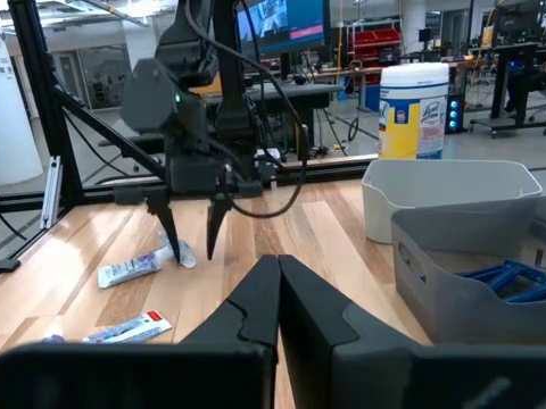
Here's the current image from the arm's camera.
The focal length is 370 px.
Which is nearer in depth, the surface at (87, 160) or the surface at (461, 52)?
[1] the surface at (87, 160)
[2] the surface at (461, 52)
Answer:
1
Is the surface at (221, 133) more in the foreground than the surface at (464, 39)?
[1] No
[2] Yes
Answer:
2
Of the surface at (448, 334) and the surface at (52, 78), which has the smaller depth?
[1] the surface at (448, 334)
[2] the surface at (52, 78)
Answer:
1
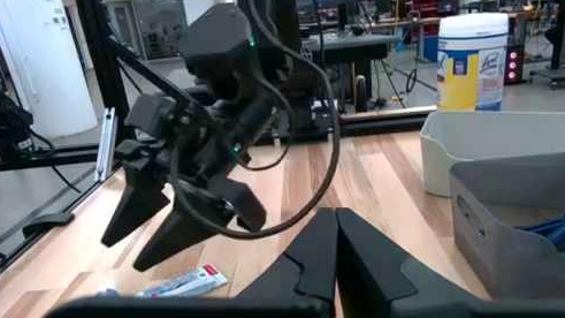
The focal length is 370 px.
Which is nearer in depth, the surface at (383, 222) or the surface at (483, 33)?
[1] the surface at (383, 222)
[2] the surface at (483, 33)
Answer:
1
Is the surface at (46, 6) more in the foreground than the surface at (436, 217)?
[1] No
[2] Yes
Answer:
1
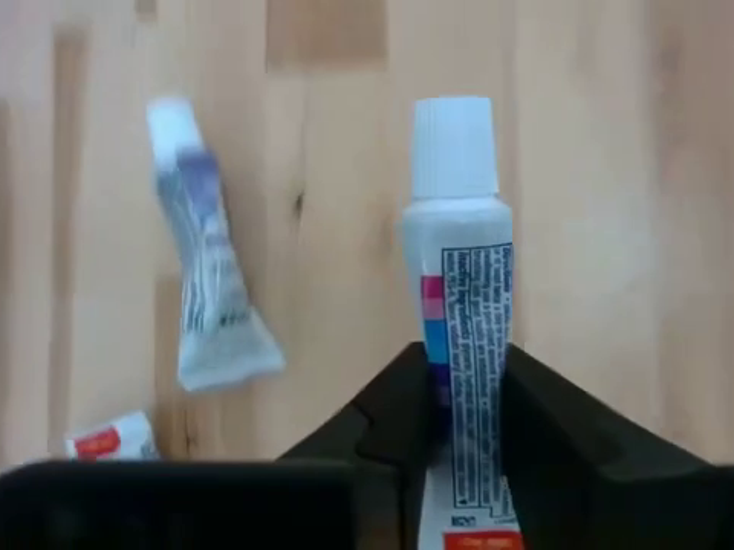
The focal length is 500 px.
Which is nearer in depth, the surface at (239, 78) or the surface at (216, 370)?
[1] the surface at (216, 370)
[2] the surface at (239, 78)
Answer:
1
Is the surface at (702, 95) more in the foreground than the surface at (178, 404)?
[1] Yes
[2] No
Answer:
1
